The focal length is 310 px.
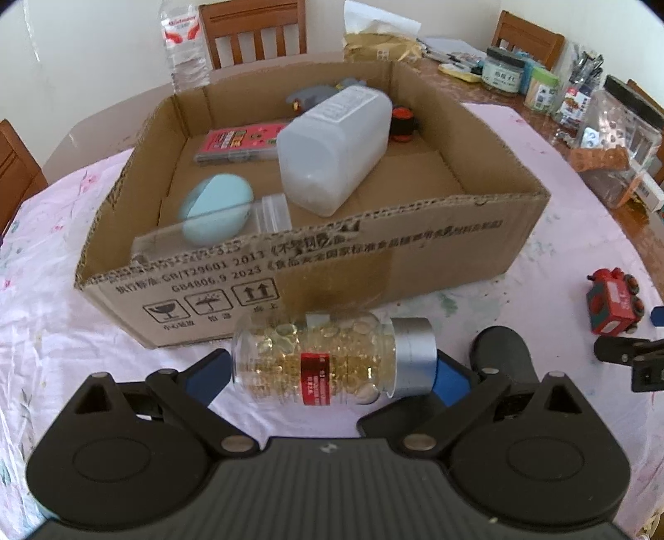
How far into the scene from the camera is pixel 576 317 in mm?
173

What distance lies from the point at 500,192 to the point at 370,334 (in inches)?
5.18

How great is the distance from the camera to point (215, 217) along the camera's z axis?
0.149 metres

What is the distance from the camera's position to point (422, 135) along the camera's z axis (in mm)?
264

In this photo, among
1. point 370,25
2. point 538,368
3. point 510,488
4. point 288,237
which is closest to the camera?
point 510,488

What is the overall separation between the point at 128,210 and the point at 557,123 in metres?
0.580

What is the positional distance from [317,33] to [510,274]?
1.219 m

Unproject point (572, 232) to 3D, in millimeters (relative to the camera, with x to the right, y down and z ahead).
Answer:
(224, -43, 219)

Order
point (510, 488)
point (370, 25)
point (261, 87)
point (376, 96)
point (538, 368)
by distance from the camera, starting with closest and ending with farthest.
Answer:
point (510, 488) → point (538, 368) → point (376, 96) → point (261, 87) → point (370, 25)

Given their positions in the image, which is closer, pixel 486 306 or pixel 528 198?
pixel 528 198

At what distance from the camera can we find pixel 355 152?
0.576 feet

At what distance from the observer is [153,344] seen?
162 mm

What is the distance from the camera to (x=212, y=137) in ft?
0.865

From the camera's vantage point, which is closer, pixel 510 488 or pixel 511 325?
pixel 510 488

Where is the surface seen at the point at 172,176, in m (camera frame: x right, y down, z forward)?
(-0.144, -0.094, 0.246)

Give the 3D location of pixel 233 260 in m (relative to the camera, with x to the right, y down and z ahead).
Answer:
(-0.038, -0.008, 0.120)

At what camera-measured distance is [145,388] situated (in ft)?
0.269

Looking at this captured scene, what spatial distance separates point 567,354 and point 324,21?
1.292 meters

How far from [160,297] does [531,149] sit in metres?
0.401

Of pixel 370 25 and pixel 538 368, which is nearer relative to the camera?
pixel 538 368

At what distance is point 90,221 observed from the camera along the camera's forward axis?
0.784 ft

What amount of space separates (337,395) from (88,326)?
0.619 feet

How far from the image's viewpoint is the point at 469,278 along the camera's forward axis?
178mm
